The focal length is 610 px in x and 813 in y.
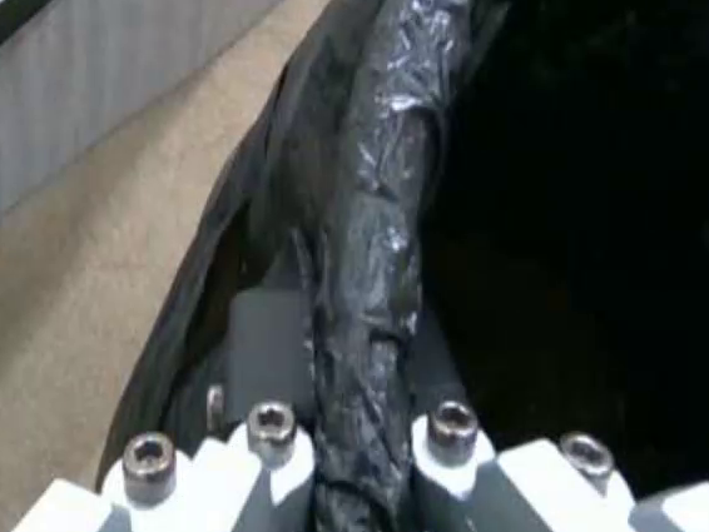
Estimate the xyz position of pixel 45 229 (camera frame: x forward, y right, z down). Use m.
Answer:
(0.578, -0.310, -0.028)

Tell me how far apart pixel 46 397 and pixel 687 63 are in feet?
1.594

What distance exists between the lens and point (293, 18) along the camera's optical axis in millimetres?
914

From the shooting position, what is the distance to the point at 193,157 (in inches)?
27.55

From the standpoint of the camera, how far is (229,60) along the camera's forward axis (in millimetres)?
813

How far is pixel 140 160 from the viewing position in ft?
2.193

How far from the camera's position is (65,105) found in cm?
57.0

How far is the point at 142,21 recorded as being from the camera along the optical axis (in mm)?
619

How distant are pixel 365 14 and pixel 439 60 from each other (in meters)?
0.020

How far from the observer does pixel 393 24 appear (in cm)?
11.6

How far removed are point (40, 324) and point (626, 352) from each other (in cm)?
47.3

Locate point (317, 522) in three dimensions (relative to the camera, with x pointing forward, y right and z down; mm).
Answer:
(89, -6, 28)

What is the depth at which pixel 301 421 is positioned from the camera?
0.309ft

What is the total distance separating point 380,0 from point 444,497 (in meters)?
0.074

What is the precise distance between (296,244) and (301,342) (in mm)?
20

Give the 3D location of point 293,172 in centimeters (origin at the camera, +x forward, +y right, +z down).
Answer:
(13.1, -1.3, -1.5)

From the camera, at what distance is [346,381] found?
0.094 metres

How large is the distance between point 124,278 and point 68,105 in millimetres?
140
